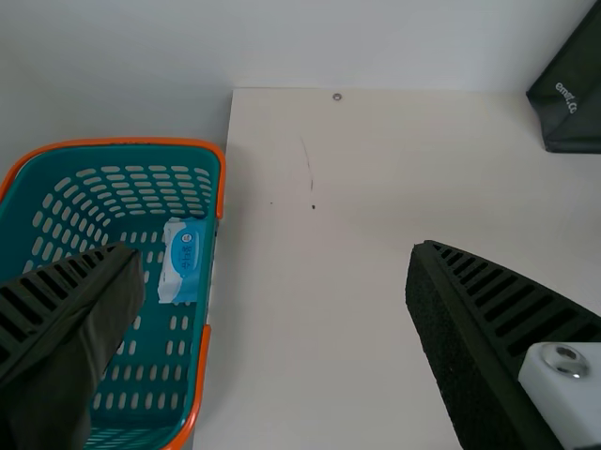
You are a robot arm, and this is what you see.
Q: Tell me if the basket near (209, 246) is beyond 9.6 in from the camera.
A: yep
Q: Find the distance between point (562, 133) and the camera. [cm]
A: 51.6 cm
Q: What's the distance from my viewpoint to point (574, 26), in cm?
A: 50.6 cm
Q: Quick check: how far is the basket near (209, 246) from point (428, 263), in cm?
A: 33.6 cm
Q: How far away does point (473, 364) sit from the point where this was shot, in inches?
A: 2.8 in
